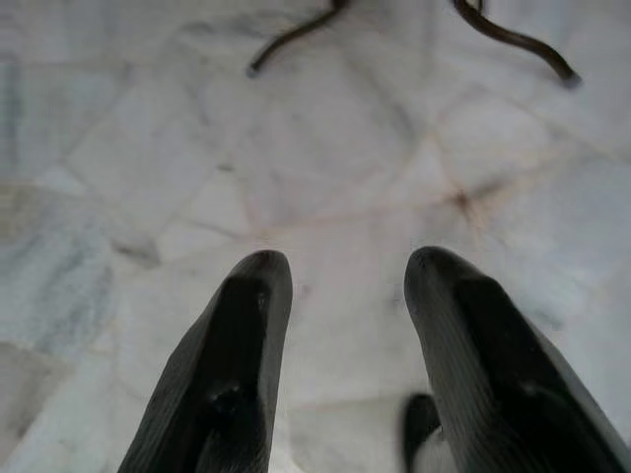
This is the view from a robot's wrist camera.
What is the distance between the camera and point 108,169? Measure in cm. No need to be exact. About 90 cm.
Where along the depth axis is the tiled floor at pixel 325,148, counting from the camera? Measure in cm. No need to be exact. About 85 cm.
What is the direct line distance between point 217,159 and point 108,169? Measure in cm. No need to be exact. About 26 cm.
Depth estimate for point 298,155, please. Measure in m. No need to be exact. About 0.85 m.
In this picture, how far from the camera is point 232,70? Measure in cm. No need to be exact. About 92 cm.
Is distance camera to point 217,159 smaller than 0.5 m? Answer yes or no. No.
